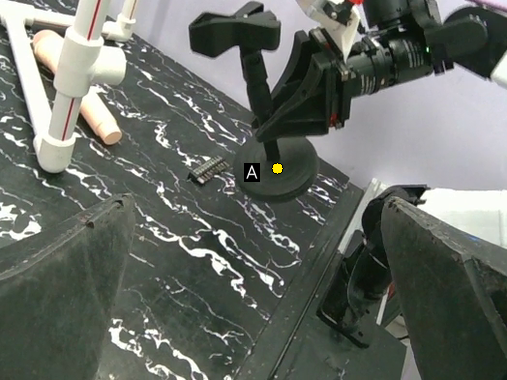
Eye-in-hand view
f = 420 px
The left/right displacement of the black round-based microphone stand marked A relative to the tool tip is 1.9 centimetres right.
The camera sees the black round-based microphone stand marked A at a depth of 51.8 centimetres.
